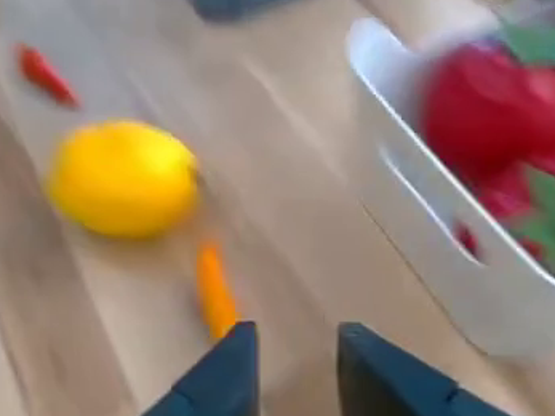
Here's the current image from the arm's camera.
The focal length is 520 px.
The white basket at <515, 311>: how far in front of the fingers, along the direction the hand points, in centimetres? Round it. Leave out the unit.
6
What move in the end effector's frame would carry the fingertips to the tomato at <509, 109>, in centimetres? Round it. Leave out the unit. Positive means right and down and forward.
+9, -4, +11
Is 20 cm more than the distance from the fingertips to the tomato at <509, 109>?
Yes
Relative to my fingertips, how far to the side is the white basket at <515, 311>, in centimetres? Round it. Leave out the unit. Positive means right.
+8
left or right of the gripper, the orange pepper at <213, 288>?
left
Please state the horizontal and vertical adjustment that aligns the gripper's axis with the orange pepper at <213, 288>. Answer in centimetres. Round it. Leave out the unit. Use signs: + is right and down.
-3, +4
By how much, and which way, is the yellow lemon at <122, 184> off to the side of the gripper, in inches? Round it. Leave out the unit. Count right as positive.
-3
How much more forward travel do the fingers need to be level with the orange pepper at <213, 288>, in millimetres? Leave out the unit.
114
